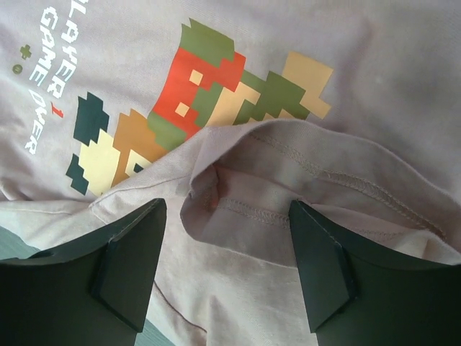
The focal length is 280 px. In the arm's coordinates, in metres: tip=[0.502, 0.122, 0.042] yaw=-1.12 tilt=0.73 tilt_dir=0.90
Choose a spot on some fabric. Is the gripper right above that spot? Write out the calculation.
Fabric: at (335, 91)
Going straight down, the gripper lands at: (226, 206)
Offset right in the image ≈ 0.049 m
Offset up in the image ≈ 0.058 m
Image right, in the arm's axes = (cos(yaw), sin(yaw)) = (cos(-1.12), sin(-1.12)) = (0.436, -0.900)
Image up, in the arm's axes = (-sin(yaw), cos(yaw)) = (0.900, 0.436)
Move = offset right · image right + offset up · image up = 0.049 · (0.436, -0.900) + 0.058 · (0.900, 0.436) = (0.074, -0.019) m
New position = tip + move = (0.502, 0.122) + (0.074, -0.019) = (0.576, 0.103) m
Distance to move = √(0.074² + (-0.019)²) = 0.076 m
Lined up (within 0.02 m)? 0.076 ≥ 0.02, so no
